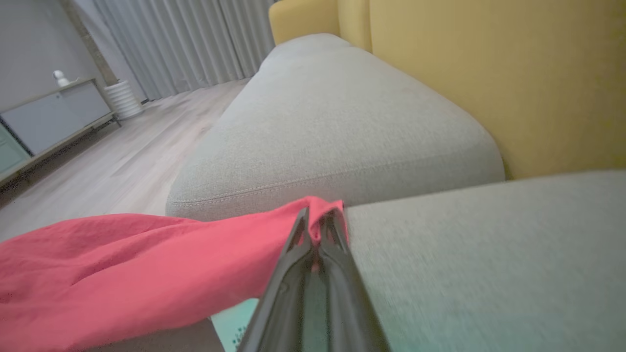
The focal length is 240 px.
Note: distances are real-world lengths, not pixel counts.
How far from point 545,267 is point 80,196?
1835mm

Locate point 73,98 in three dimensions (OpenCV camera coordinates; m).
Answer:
(-2.028, -0.824, 1.935)

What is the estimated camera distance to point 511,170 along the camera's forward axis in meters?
0.361

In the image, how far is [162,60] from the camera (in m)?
3.047

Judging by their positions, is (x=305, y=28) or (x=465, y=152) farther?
(x=305, y=28)

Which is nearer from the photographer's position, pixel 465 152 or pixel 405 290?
pixel 405 290

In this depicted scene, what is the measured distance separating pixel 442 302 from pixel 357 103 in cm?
39.9

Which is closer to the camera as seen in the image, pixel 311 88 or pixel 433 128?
pixel 433 128

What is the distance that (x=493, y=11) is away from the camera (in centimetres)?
34.0

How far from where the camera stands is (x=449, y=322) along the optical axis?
0.405 ft

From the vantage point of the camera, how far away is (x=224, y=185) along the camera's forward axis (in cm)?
36.3

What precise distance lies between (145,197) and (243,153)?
98.4cm

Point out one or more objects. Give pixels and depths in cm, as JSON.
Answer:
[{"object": "low grey sideboard", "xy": [54, 117], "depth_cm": 176.1}, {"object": "white ribbed pot", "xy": [122, 100], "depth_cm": 254.9}]

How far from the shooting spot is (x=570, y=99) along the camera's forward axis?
0.264 m

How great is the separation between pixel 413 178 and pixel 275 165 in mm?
200

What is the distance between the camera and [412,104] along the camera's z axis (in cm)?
42.4

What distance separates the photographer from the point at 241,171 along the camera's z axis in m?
0.369

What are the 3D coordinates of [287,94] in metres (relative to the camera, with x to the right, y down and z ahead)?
(-0.064, -0.250, 0.590)
